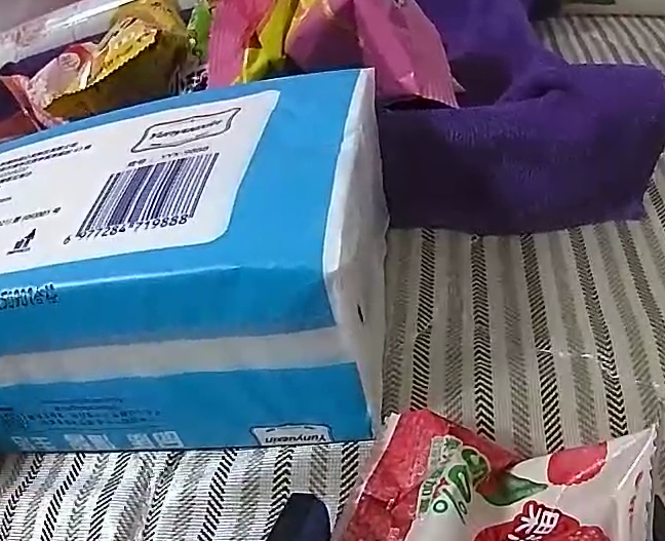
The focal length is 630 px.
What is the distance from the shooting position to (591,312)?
0.533 ft

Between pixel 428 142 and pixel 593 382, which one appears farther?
pixel 428 142

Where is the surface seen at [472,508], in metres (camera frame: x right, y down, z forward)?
(0.025, 0.044, 0.110)

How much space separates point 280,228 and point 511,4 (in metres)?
0.222

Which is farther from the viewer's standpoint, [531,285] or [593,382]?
[531,285]

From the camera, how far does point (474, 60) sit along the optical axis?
0.264 m

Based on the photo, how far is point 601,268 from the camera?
0.175m

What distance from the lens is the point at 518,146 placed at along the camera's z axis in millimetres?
178

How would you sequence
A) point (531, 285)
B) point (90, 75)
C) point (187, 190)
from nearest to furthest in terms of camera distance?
point (187, 190), point (531, 285), point (90, 75)

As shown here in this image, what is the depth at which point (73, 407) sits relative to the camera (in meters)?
0.147

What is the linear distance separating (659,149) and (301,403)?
136mm

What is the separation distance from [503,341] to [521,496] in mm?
58

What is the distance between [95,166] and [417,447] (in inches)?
4.18

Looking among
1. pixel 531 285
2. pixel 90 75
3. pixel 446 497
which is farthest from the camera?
pixel 90 75

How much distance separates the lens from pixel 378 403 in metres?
0.145

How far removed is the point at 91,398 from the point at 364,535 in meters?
0.075

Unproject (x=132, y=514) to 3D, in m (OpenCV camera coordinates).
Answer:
(-0.052, 0.057, 0.142)

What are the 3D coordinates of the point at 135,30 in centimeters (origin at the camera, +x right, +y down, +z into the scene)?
(-8.7, -10.2, 24.7)

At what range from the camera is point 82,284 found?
122 mm

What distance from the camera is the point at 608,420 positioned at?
135mm

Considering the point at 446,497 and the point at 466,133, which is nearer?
the point at 446,497

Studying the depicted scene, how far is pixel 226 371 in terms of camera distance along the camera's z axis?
13.1 centimetres

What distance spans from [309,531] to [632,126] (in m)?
0.146
